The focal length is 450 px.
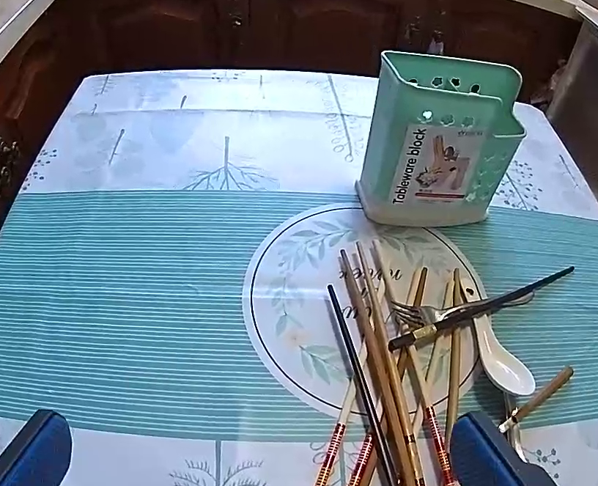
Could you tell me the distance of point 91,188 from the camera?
16.13 inches

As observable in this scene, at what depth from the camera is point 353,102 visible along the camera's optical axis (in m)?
0.537

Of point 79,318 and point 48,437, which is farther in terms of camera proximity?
point 79,318

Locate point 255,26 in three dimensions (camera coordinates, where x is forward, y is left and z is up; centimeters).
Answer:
(82.1, 7.7, 43.3)

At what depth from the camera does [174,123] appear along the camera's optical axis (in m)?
0.483

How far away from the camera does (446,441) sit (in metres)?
0.281

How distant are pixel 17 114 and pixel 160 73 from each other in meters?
0.239

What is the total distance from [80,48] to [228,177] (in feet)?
2.028

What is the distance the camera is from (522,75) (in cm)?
94.2

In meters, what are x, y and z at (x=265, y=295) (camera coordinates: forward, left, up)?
(0.347, 0.026, -0.040)

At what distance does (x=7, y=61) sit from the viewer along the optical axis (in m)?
0.512

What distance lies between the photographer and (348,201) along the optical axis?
1.386ft

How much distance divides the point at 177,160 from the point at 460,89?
280 millimetres

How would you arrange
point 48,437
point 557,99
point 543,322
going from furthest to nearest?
point 557,99, point 543,322, point 48,437

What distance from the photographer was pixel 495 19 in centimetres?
83.5

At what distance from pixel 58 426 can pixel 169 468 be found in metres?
0.188

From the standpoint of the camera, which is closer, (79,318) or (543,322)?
(79,318)

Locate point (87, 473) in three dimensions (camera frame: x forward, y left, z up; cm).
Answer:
(24.2, 13.6, -14.9)

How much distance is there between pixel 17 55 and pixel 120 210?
15.64 inches

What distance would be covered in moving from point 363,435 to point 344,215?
0.200 metres

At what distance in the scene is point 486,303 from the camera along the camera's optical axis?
13.89 inches

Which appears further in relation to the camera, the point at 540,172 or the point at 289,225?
the point at 540,172

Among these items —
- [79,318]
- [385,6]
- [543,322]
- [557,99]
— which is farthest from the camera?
[557,99]
